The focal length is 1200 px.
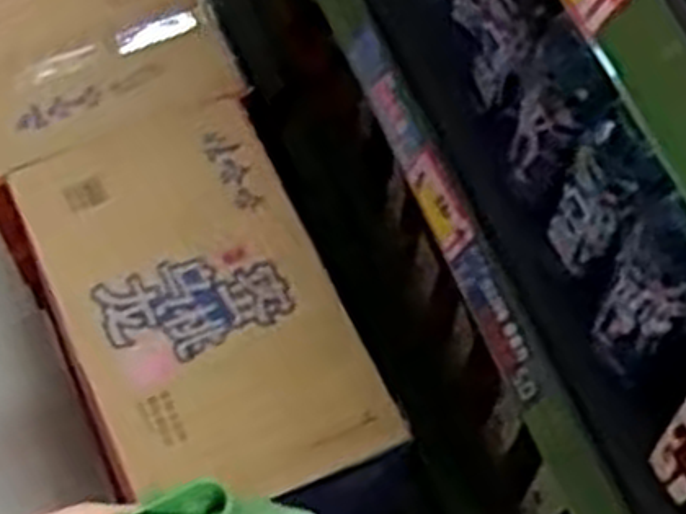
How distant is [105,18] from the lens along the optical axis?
3.686 feet

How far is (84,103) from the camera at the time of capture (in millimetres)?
1090

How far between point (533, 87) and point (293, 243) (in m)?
0.293

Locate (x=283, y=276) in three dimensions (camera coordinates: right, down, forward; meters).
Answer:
(-0.051, 0.017, 1.016)

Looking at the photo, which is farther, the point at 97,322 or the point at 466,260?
the point at 97,322

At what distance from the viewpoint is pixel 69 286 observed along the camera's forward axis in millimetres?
1004

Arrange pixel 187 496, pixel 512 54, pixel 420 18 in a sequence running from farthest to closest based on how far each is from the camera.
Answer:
pixel 420 18
pixel 512 54
pixel 187 496

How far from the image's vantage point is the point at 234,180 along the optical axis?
105.9 cm

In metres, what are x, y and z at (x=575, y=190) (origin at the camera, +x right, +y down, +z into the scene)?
(0.143, -0.040, 0.770)

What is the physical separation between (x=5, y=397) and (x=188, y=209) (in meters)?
0.738

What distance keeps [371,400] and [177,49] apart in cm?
38.1

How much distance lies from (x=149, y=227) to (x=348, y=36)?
23.5cm

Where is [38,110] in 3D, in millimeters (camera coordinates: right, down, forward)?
(-276, -133, 1080)

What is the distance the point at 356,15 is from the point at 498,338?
0.325 metres

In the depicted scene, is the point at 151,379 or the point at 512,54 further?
the point at 151,379

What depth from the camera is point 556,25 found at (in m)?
0.785

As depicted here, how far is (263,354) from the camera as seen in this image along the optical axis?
0.976 m

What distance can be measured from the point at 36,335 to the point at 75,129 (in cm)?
63.8

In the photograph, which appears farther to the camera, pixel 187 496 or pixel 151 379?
pixel 151 379

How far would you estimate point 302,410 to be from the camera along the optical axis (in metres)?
0.963

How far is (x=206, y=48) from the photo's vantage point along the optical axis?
1106 millimetres

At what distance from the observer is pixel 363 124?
1.248 meters

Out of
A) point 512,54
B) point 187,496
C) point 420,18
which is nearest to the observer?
point 187,496
